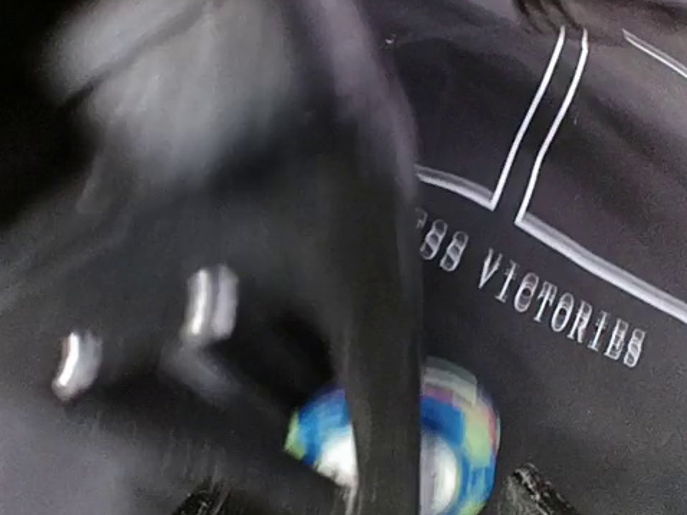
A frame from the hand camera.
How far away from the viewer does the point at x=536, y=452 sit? 10.7 centimeters
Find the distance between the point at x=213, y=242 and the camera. 3.6 centimeters
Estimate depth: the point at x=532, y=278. 11.9 centimeters
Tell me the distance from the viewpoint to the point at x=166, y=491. 10.6 centimeters
